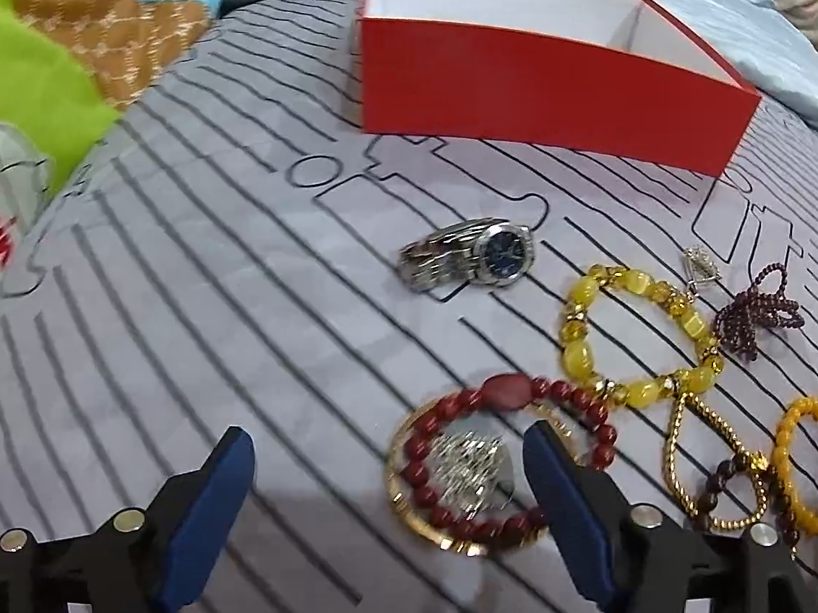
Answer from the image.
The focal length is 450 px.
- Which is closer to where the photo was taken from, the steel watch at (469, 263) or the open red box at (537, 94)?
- The steel watch.
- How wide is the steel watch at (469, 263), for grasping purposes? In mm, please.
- Around 24 mm.
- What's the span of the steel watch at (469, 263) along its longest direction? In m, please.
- Around 0.05 m.
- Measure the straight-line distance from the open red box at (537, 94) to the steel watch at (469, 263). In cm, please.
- Around 10 cm.
